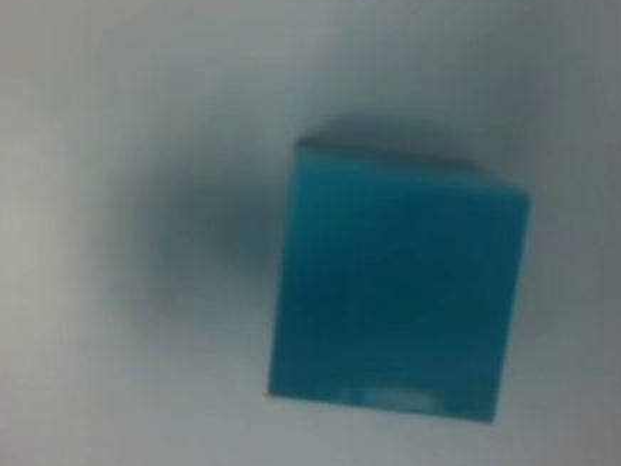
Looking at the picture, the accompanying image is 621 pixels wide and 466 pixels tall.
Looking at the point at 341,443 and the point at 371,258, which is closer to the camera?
the point at 371,258

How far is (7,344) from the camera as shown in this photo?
0.584ft

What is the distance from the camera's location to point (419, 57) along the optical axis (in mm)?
171

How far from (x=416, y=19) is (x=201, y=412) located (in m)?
0.092

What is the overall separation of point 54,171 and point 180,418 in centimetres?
5.8

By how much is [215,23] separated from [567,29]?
2.73 inches

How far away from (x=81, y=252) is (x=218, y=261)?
0.028 metres

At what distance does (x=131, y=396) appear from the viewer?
180mm

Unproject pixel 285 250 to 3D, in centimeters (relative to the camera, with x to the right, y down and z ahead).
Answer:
(-0.4, 0.3, 13.3)

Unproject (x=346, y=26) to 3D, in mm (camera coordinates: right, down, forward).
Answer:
(7, -41, 170)

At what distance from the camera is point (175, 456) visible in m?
0.182

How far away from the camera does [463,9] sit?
0.170 meters

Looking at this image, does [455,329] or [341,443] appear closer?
[455,329]

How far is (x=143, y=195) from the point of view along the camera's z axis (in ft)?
0.572

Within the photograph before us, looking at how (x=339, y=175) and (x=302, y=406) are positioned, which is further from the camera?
(x=302, y=406)

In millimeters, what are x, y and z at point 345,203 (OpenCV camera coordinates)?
(5, -5, 132)

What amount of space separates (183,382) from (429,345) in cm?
6.5

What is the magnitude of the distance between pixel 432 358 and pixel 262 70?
69 millimetres

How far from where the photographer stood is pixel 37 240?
0.175m

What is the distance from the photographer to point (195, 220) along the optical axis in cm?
17.5

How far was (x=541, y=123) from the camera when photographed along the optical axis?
6.81 inches
